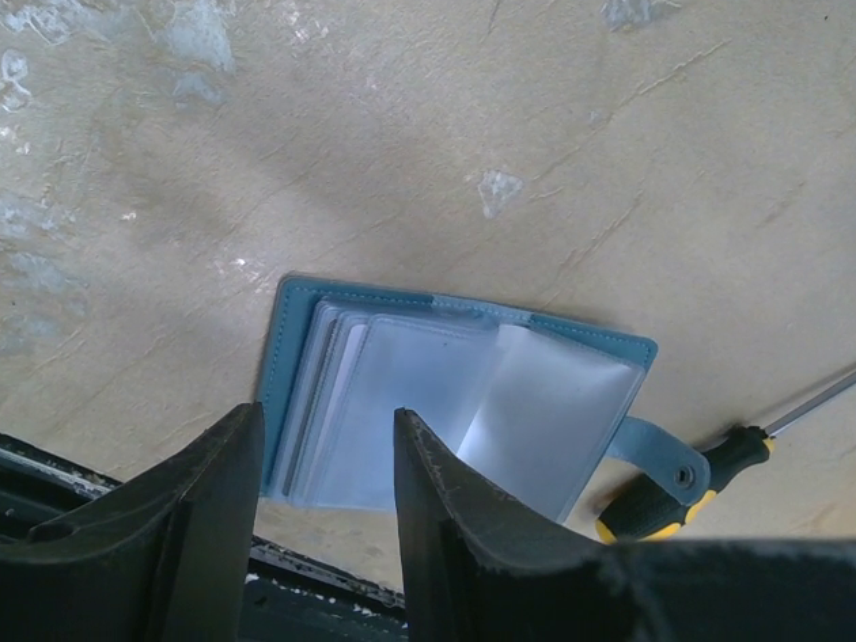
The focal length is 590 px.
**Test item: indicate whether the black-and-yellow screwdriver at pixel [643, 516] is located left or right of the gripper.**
Right

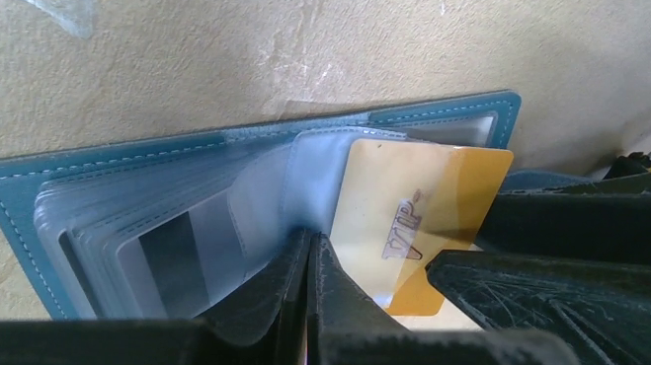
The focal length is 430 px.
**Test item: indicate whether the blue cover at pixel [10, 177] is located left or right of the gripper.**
Left

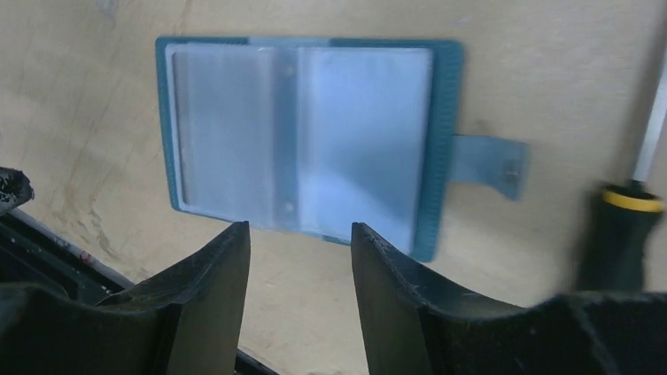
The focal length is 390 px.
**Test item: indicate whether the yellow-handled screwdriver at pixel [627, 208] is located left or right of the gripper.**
Right

